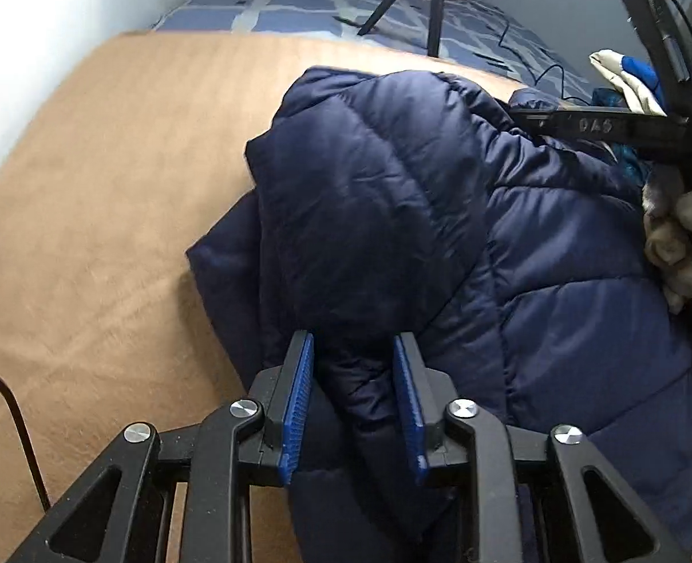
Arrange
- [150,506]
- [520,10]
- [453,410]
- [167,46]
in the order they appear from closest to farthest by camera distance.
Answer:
[150,506], [453,410], [167,46], [520,10]

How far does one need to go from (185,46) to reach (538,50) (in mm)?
1088

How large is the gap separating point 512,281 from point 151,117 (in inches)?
10.59

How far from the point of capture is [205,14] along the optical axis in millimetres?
435

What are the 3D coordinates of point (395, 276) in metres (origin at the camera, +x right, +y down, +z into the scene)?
(0.018, -0.002, 0.124)

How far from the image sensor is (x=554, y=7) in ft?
3.583

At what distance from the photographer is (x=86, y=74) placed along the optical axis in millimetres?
231

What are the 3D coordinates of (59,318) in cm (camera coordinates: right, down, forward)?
(-14.2, 2.2, 12.7)

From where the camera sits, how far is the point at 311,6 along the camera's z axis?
0.519m

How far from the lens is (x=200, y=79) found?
250 mm

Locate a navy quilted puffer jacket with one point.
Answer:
(462,234)

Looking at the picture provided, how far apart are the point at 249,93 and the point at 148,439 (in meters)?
0.272

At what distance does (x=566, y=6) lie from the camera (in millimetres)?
1063

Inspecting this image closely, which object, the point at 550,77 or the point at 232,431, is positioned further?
the point at 550,77

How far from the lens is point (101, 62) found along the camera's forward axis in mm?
248

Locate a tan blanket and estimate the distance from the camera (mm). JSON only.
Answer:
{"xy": [61, 234], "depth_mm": 150}

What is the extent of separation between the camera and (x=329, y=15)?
1.638 ft

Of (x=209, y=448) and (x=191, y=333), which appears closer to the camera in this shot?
(x=209, y=448)

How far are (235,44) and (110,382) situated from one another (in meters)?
0.346
